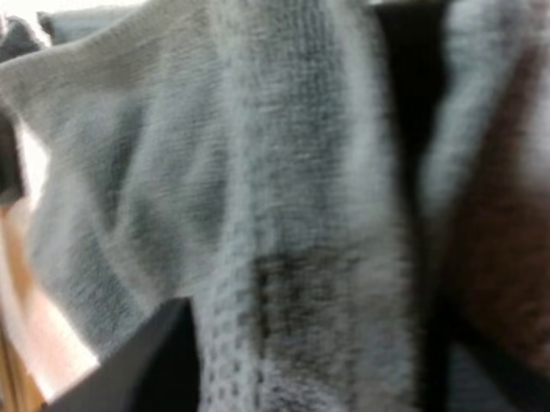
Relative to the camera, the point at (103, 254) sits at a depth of 20.8 centimetres.
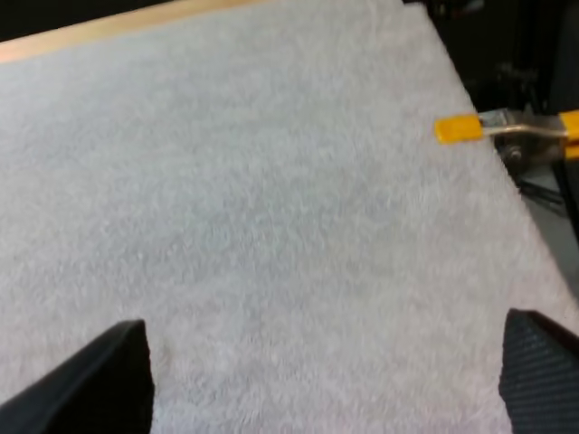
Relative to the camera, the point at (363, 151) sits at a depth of 40.1 centimetres.
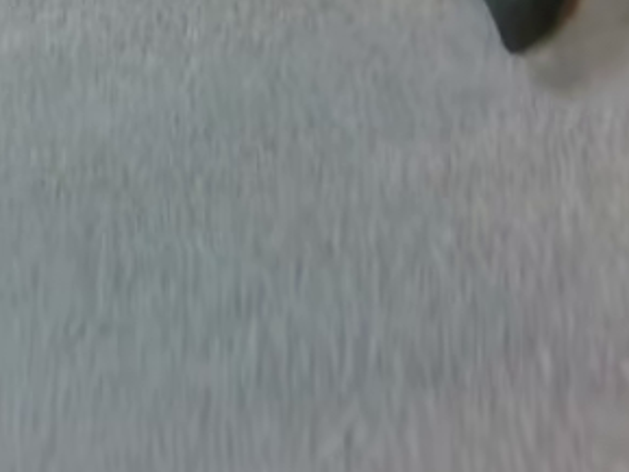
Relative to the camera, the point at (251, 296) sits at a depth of 45.2 centimetres.
